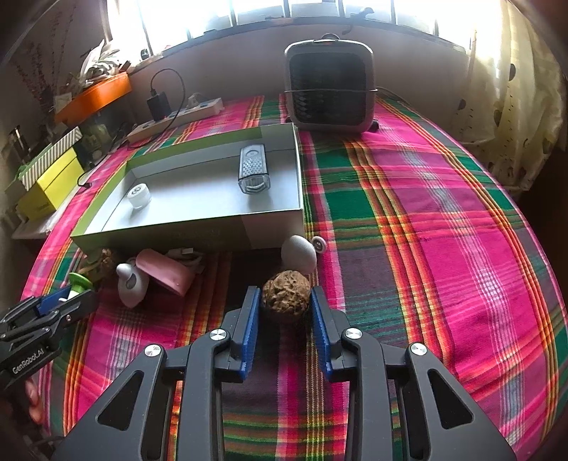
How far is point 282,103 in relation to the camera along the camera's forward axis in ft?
1.319

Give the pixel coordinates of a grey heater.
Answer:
(330, 88)

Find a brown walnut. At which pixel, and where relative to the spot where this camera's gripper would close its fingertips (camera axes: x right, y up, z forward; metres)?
[286, 296], offset (0.001, 0.007, -0.021)

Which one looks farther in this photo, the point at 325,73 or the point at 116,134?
the point at 116,134

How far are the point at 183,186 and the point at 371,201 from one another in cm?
19.7

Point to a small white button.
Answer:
(318, 245)

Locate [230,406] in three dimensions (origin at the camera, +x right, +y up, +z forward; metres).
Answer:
(-0.028, -0.093, 0.091)

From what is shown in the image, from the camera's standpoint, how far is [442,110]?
1.455ft

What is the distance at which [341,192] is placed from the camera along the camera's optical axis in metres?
0.188

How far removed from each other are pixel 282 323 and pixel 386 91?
0.586m

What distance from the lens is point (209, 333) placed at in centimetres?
7.9

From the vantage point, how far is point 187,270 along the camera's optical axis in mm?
134

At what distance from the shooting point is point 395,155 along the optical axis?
0.224 meters

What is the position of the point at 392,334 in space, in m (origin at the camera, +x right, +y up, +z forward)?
(0.064, -0.056, 0.107)

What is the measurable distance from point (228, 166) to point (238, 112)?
240mm

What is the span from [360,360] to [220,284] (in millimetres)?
106

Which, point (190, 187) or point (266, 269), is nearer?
point (266, 269)

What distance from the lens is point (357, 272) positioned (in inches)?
5.39

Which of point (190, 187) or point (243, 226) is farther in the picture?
point (190, 187)

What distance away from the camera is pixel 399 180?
0.629 feet
